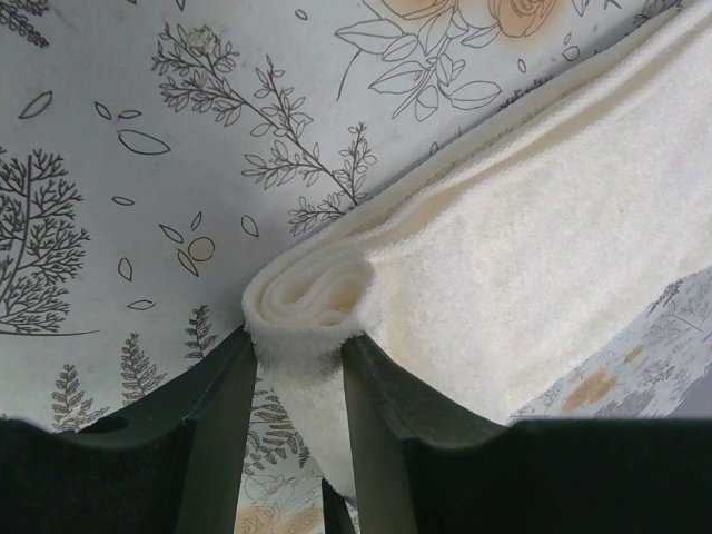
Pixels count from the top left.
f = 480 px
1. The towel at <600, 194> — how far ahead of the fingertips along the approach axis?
Approximately 5.8 cm.
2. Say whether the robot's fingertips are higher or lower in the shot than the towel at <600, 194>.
Lower.
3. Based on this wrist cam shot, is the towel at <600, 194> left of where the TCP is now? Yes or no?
No
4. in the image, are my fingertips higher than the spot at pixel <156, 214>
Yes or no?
No.
